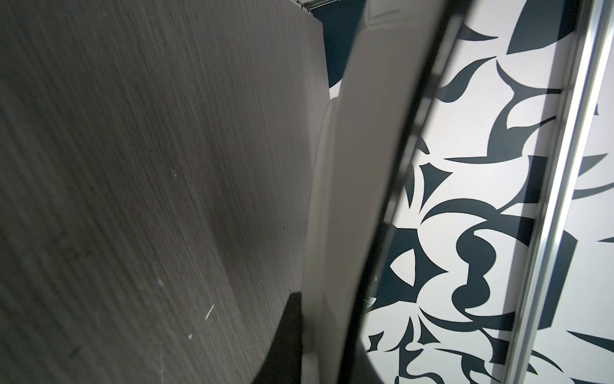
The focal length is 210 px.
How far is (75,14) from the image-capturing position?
0.098 m

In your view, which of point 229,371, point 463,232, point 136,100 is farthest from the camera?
point 463,232

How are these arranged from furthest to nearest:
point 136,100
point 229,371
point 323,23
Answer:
point 323,23, point 229,371, point 136,100

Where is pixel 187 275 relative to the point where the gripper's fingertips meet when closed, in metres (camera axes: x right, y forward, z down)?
(-0.087, 0.053, 0.008)

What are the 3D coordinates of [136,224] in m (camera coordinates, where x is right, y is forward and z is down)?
(-0.099, 0.119, 0.021)

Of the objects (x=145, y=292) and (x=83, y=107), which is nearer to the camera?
(x=83, y=107)

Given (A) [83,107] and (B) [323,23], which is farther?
(B) [323,23]

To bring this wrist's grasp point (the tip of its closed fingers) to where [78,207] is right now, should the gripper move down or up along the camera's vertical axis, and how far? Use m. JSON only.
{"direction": "up", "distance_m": 0.041}

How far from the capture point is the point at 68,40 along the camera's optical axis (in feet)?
0.312

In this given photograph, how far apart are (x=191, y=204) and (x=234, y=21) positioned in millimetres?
155

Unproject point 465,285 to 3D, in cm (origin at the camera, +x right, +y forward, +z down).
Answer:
(37.9, 53.9, 23.9)

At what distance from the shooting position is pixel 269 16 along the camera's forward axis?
0.241 metres

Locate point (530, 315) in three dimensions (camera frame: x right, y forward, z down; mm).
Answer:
(478, 477, 276)

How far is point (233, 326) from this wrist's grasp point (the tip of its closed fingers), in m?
0.134

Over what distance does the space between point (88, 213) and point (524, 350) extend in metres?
0.819

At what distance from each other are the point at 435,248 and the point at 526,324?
0.241m

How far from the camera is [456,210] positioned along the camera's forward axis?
1.577 feet

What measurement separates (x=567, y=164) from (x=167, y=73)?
0.566 meters

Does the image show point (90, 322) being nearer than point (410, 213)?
Yes

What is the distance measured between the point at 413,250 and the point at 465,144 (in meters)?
0.267

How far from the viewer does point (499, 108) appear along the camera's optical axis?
0.387 meters

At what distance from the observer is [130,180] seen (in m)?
0.117

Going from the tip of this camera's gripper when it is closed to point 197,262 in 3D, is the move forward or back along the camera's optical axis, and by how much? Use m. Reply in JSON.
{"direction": "forward", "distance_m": 0.061}

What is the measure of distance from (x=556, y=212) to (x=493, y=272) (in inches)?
7.33

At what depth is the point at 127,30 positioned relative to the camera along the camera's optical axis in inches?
4.57

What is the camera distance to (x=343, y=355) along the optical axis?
60mm

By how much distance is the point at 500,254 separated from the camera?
48.3cm
